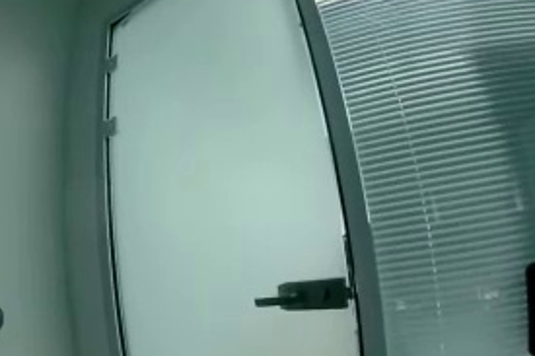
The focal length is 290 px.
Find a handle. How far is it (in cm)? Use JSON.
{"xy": [304, 296], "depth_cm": 66.6}
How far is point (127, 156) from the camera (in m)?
1.092
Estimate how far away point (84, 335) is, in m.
1.117
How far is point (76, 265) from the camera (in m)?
1.155
